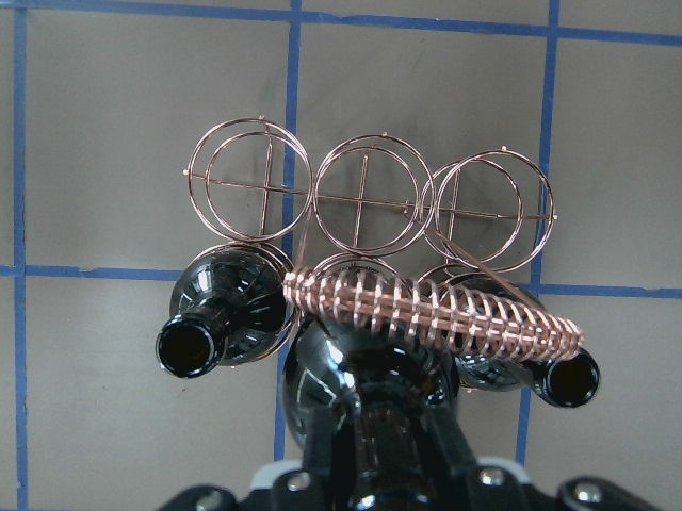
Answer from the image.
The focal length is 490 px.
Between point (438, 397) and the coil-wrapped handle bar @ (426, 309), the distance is 59 millimetres.
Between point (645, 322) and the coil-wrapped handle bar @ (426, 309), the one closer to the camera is the coil-wrapped handle bar @ (426, 309).
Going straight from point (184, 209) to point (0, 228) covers 168 millimetres.
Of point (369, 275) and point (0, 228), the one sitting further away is point (0, 228).
